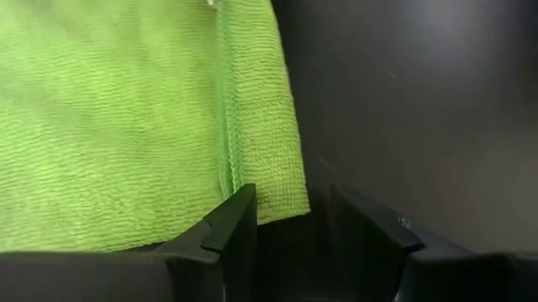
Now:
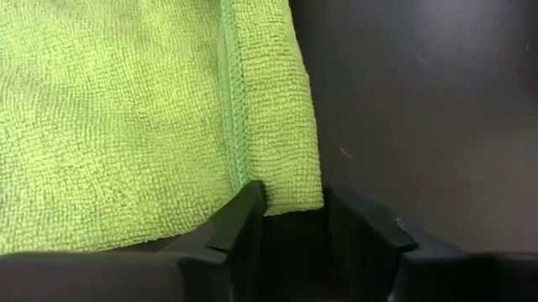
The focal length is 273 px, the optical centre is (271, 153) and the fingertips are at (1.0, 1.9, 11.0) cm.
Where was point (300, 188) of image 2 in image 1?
[290, 195]
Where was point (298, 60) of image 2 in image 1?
[285, 83]
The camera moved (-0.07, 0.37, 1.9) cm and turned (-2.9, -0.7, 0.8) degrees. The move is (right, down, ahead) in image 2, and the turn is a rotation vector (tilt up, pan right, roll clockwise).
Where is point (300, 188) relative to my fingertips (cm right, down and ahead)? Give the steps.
Same point in image 1: (290, 195)
Lens distortion: small
Corrected for the turn = (290, 195) rotated by (2.9, 0.7, -0.8) degrees = (294, 181)
Shift in y = 181 - 188 = -7 px, too small to triangulate
Depth by eye ≈ 10.4 cm
Right of the camera = (x - centre x) × depth / focal length = (300 - 271) × 10.4 / 273 = 1.1 cm
Down from the camera = (y - centre y) × depth / focal length = (188 - 153) × 10.4 / 273 = 1.3 cm
From the fingertips = (right, down, depth) - fingertips = (1.1, 1.3, 10.4) - (1.0, 1.9, 11.0) = (0.1, -0.6, -0.6) cm
Between the fingers? yes
